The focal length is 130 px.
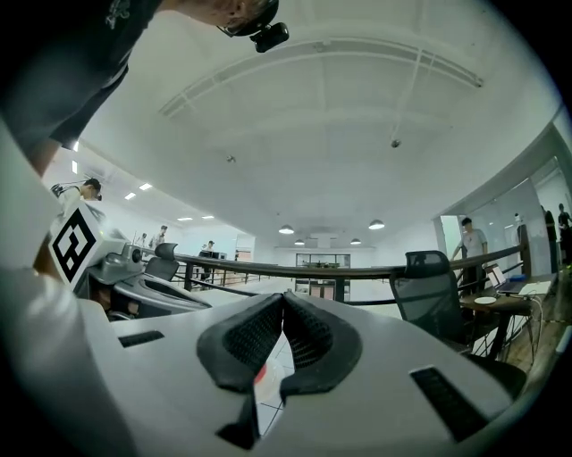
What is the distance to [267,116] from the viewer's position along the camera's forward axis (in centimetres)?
207.2

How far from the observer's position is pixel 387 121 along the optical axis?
1772mm

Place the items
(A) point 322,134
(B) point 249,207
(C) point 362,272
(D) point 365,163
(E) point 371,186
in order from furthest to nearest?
(B) point 249,207 → (E) point 371,186 → (D) point 365,163 → (A) point 322,134 → (C) point 362,272

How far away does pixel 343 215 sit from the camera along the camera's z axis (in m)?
5.117

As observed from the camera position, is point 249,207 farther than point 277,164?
Yes

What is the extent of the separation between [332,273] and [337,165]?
9.925 ft

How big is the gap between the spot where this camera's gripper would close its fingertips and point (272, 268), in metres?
0.871

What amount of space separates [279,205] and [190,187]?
9.617 ft

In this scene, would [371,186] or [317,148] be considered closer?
[317,148]

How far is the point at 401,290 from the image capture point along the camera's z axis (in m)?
0.586

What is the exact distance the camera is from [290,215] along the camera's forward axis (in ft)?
18.064

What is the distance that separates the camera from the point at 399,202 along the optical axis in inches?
145.29

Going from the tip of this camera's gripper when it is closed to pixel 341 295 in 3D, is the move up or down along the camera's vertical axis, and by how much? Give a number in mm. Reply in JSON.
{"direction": "down", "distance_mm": 403}

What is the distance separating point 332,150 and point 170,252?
10.822 feet

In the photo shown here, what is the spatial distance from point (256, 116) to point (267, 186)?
81.14 inches

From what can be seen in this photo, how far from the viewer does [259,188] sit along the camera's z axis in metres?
4.100

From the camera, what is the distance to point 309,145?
8.548 feet

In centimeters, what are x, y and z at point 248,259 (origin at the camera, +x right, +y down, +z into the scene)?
(-157.6, 141.3, 554.2)

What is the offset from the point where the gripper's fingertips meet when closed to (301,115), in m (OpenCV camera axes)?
(0.308, -2.059, 1.918)

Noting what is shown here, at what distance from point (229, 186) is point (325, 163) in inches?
110.55

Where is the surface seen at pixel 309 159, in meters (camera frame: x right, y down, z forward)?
(0.584, -1.586, 2.966)

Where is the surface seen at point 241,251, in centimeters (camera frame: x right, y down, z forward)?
(-189.4, 109.9, 569.3)

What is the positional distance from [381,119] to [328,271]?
2872 millimetres

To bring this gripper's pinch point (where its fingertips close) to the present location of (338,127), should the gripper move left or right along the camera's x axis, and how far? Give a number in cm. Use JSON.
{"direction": "right", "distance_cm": 102.7}

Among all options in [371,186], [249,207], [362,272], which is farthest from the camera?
[249,207]

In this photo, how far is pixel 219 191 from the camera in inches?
143.17

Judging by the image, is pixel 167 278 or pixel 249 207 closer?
pixel 167 278
